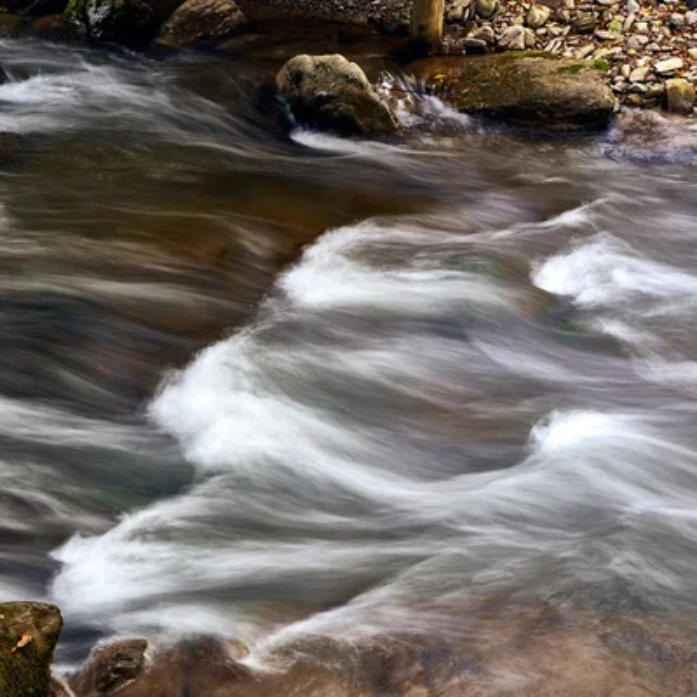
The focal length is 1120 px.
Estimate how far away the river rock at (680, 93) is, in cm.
1068.8
